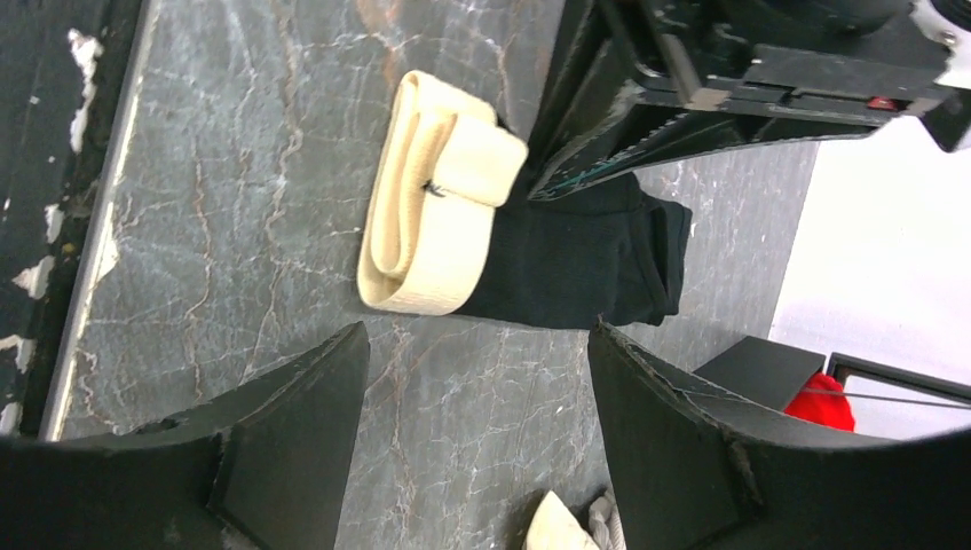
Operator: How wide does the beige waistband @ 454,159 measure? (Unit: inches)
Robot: 1.5 in wide.
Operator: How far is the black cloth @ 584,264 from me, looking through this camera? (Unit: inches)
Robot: Close to 9.7 in.
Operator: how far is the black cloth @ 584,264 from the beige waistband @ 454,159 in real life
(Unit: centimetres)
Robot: Around 11.7 cm, point to point.
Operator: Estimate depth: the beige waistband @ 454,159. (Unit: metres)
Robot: Maybe 0.148 m.
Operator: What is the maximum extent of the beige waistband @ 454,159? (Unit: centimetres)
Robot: My estimate is 7.3 cm.
